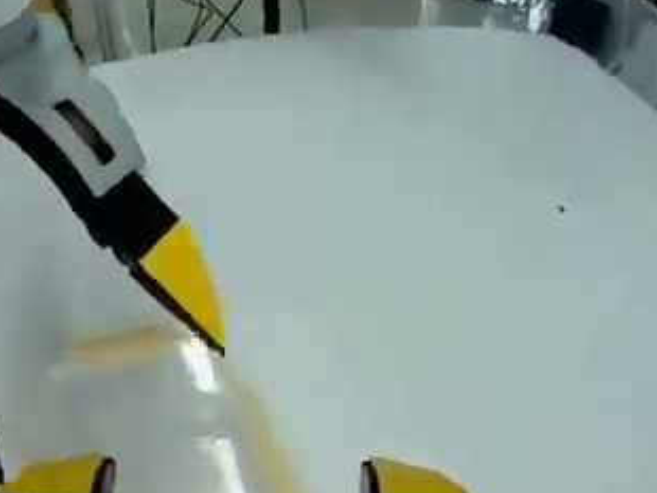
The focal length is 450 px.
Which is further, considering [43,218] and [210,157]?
[210,157]

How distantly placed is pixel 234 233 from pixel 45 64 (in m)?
0.26

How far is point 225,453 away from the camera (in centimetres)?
23.8

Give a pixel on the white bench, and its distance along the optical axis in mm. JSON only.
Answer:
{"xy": [501, 254], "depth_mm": 379}

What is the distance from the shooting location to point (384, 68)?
24.01 inches

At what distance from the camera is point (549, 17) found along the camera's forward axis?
3.38 metres

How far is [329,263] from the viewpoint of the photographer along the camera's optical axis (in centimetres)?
34.9

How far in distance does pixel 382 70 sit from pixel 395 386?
0.47m

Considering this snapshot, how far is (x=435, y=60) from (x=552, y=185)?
12.11 inches

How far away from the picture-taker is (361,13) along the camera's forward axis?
9.192 ft

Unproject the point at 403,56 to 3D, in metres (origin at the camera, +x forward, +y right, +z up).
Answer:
(0.655, 0.129, 0.295)

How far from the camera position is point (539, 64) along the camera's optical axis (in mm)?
736

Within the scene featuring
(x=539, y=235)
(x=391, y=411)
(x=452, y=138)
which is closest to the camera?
(x=391, y=411)

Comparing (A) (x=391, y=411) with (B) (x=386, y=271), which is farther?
(B) (x=386, y=271)

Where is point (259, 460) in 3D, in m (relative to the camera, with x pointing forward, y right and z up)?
(0.239, -0.035, -0.125)

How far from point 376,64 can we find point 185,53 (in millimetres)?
284

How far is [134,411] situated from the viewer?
245mm

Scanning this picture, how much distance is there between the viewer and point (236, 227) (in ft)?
1.19
